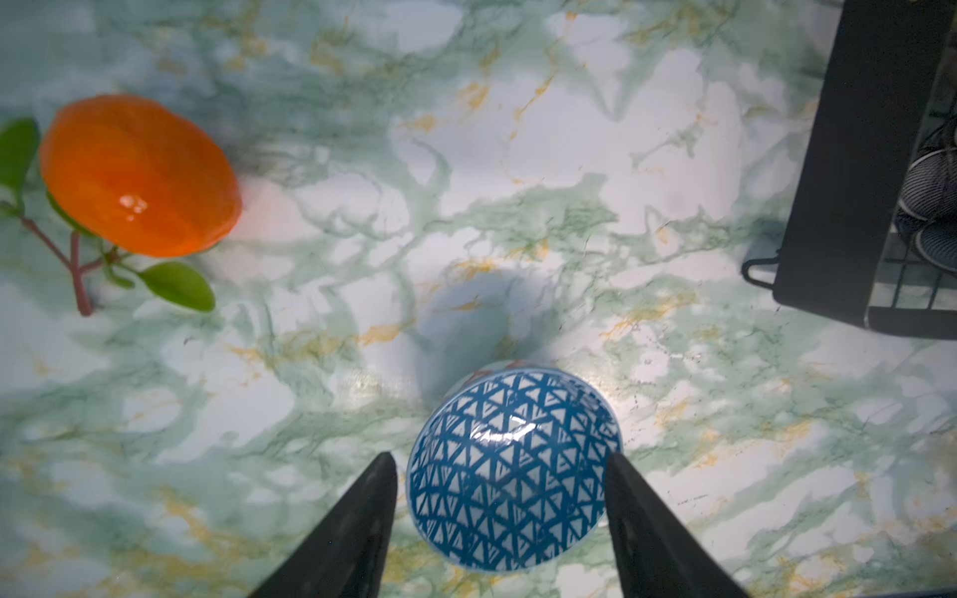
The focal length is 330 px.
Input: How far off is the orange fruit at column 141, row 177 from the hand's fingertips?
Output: around 16.4cm
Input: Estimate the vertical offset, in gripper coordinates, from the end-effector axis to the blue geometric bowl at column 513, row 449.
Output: down 11.3cm
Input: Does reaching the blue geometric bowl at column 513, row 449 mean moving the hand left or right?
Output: right
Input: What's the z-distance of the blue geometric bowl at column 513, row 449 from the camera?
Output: around 23.1cm
